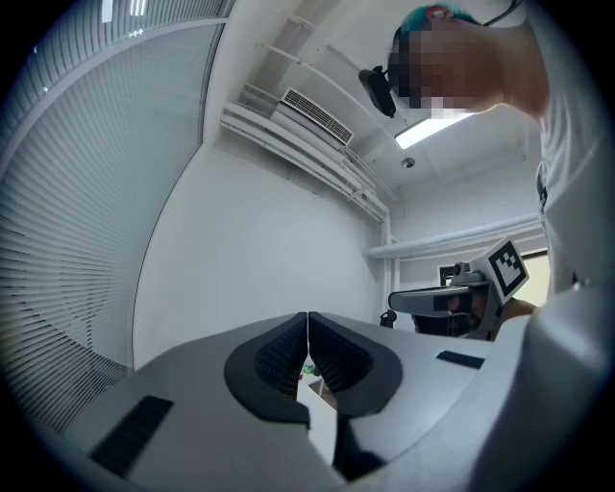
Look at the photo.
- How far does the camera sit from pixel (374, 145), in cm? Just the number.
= 172.1
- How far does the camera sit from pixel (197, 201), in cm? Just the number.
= 121.7
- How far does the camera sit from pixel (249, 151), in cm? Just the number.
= 164.3
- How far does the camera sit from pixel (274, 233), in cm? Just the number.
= 163.2
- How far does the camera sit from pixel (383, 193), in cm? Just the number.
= 263.3
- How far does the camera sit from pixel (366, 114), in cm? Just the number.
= 144.7
